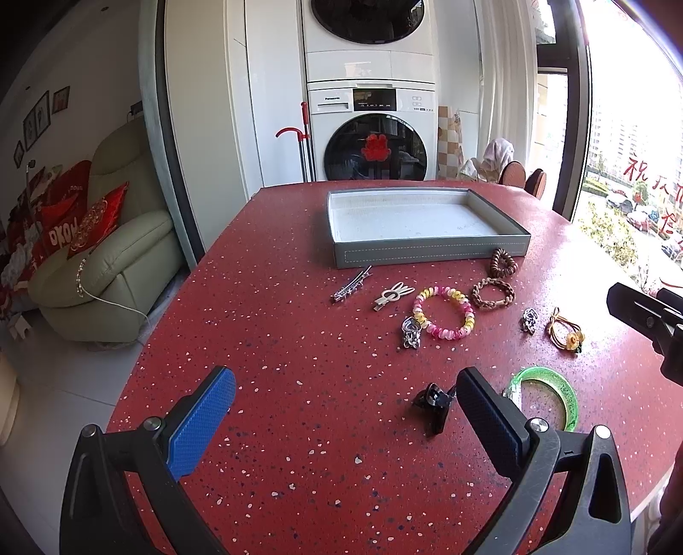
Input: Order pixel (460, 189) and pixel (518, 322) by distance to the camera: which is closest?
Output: pixel (518, 322)
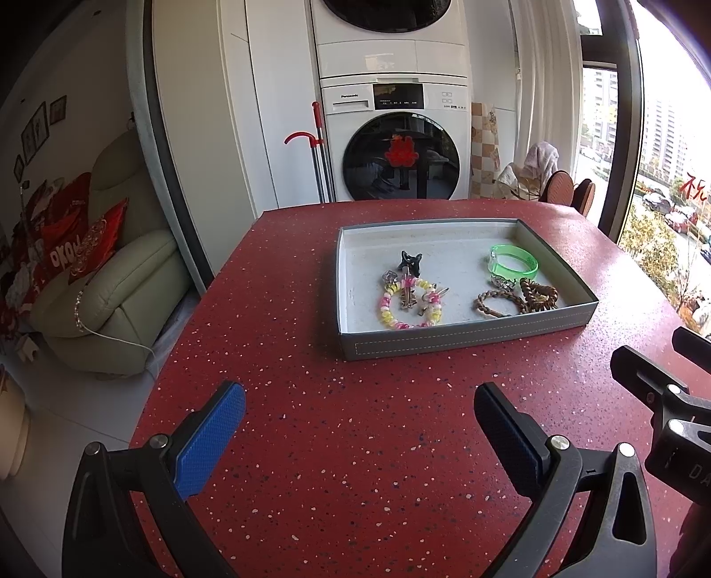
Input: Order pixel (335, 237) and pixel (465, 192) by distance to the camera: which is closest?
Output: pixel (335, 237)
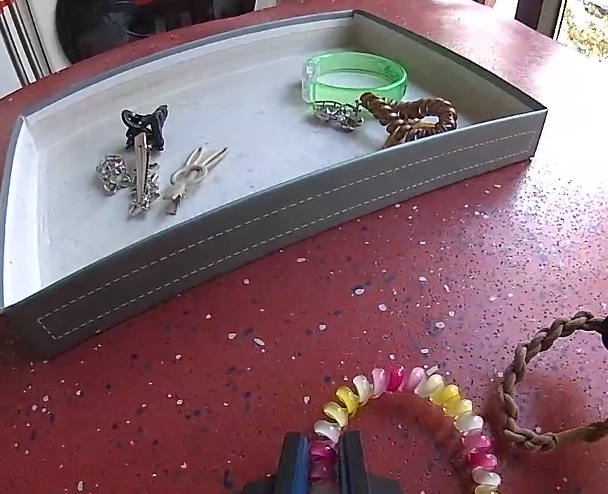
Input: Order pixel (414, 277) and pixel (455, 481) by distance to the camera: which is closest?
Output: pixel (455, 481)
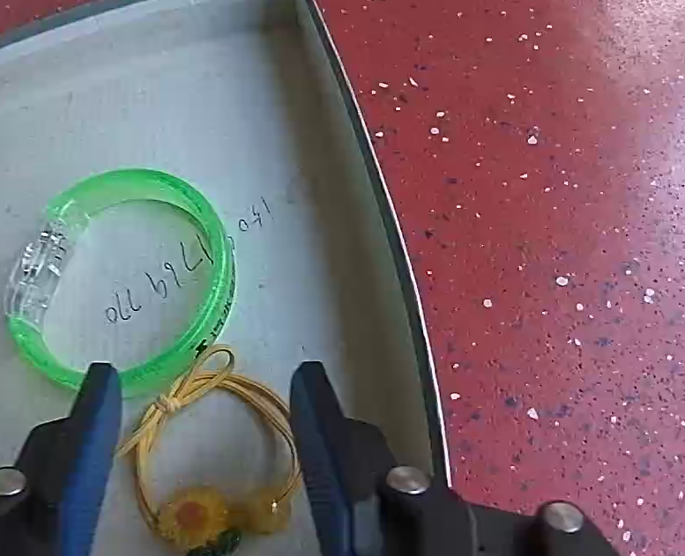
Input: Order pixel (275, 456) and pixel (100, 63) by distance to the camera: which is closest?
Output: pixel (275, 456)
